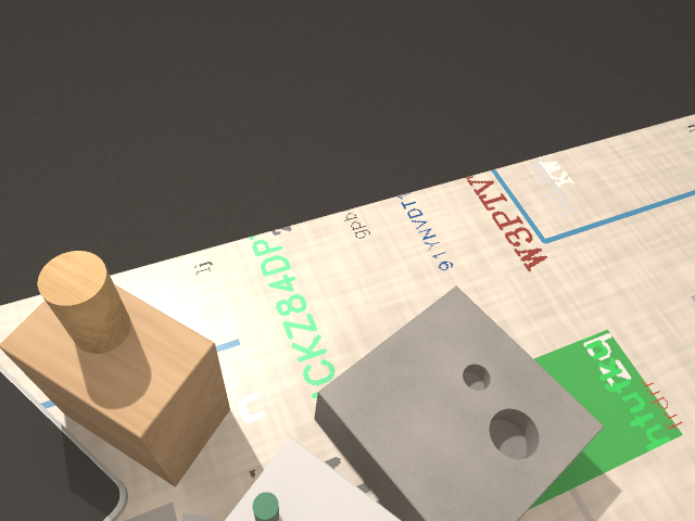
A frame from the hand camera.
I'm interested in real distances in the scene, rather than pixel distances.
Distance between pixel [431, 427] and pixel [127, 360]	130 mm
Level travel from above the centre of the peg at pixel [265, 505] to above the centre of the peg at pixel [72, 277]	95 mm
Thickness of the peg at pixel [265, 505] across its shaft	8 mm
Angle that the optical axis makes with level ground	56 deg
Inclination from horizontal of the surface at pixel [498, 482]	0 deg
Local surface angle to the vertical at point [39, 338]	90 deg
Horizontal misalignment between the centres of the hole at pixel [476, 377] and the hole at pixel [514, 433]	29 mm
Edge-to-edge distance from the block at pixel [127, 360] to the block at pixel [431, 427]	42 mm
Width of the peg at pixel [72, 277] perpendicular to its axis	21 mm
